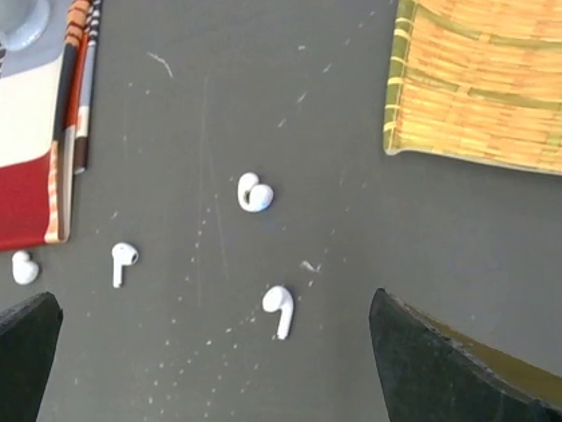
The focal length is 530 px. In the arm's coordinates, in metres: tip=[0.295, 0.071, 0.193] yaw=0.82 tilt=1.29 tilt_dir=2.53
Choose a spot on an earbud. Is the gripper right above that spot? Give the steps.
Earbud: at (276, 300)
Where the gripper would land: (346, 374)
Gap right in the image ~ -0.037 m
Gap up in the image ~ 0.044 m
Image right, in the arm's axes = (cos(yaw), sin(yaw)) = (cos(0.82), sin(0.82)) = (0.682, 0.731)
Image up, in the arm's axes = (-sin(yaw), cos(yaw)) = (-0.731, 0.682)
Move = gap right * image right + gap up * image up = -0.037 * (0.682, 0.731) + 0.044 * (-0.731, 0.682) = (-0.057, 0.003) m
Goal = tip + move = (0.295, 0.071) + (-0.057, 0.003) = (0.238, 0.074) m
Length of the move = sqrt((-0.057)**2 + 0.003**2) = 0.057 m
Lined up (within 0.02 m)? 0.057 >= 0.02, so no
